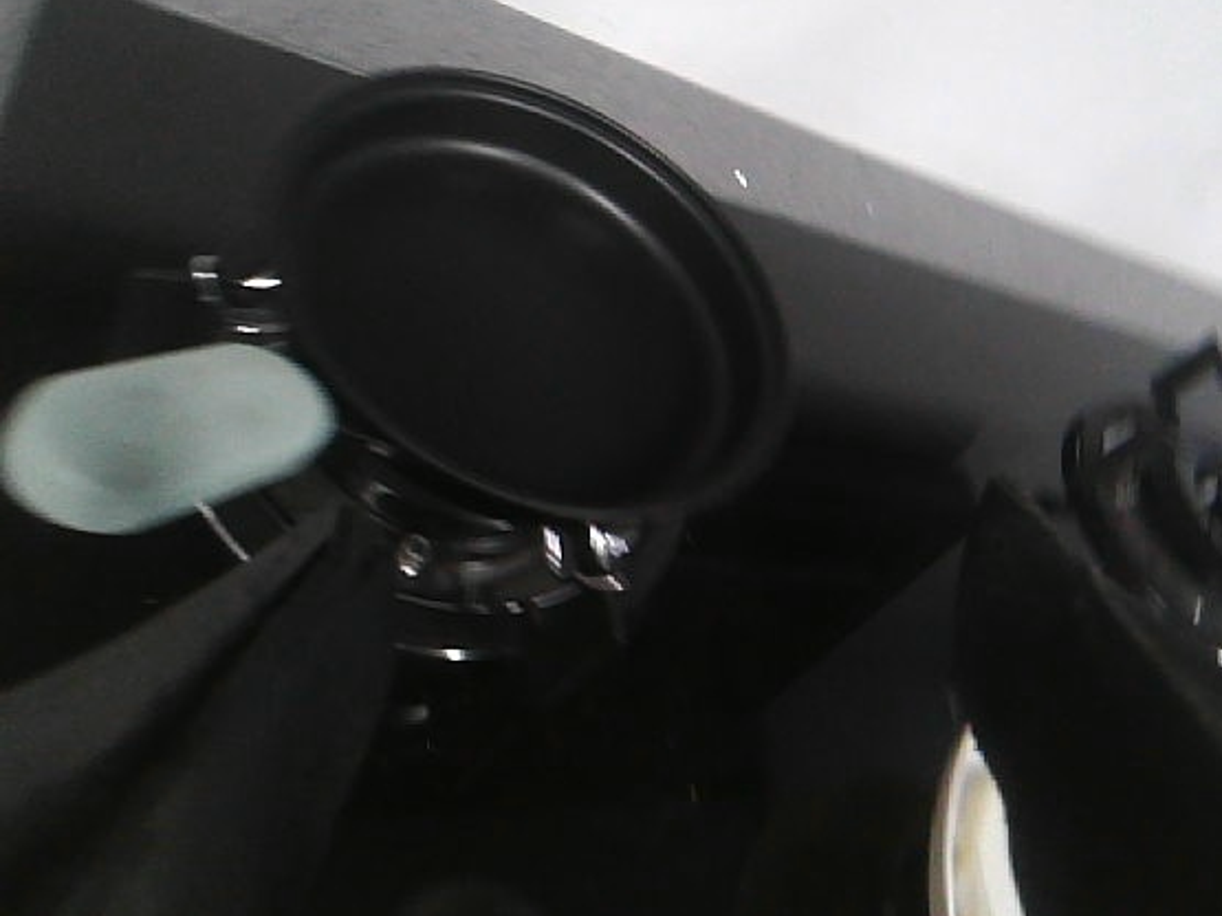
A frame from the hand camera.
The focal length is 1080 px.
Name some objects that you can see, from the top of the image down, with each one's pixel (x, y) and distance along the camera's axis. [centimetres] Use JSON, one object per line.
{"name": "black frying pan", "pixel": [536, 309], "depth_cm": 34.6}
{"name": "light green spatula", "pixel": [142, 443], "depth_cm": 19.0}

